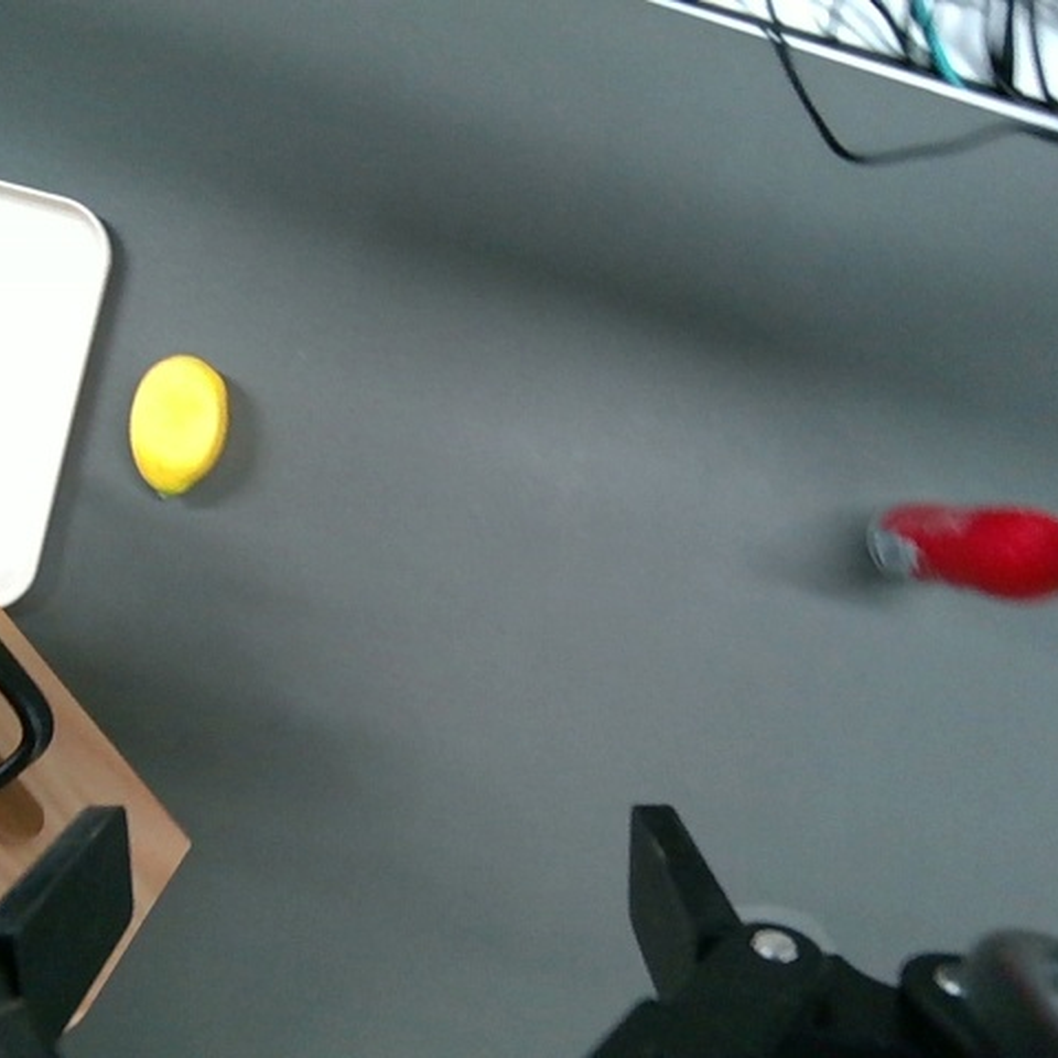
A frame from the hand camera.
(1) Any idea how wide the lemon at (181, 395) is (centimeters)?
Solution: 5.7cm
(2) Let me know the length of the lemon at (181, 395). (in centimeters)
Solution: 8.4cm
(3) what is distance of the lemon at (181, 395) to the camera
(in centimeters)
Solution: 51.8cm
